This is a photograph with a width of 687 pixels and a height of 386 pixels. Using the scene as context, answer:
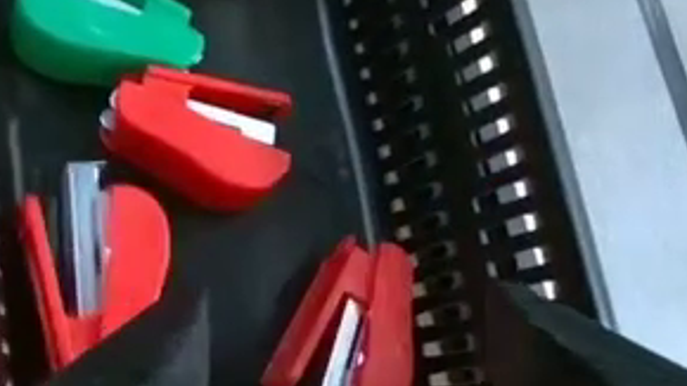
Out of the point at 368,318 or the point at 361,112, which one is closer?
the point at 368,318

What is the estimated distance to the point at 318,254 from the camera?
0.177 m

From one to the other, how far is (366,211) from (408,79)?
0.107 feet

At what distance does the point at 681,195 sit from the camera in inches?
60.47

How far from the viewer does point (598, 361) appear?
82 mm

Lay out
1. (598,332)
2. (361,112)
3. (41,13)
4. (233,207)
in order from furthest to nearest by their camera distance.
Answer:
(361,112) > (233,207) > (41,13) > (598,332)

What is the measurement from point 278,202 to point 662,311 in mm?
1383

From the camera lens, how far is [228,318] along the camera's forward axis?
0.164 meters

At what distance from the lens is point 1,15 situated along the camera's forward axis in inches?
6.17

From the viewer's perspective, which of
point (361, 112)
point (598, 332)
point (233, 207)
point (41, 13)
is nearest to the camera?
point (598, 332)

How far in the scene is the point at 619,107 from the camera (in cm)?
153.7

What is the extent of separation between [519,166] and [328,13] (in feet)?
0.230

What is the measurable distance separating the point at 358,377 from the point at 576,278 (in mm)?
47

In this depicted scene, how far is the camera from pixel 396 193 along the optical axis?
0.180 m

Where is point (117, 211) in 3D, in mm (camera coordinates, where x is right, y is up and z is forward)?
(-43, -4, 143)

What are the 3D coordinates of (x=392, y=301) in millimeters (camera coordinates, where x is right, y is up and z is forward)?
(10, -23, 163)

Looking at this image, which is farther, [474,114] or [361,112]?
[361,112]

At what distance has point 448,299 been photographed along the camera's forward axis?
16.6cm

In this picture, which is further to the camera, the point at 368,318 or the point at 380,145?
the point at 380,145

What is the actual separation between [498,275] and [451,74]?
4.4 cm

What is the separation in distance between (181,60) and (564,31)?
4.844ft

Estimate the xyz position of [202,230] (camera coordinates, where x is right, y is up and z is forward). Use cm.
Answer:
(-3.1, -0.8, 16.7)

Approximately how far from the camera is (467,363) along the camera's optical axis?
16.1 centimetres
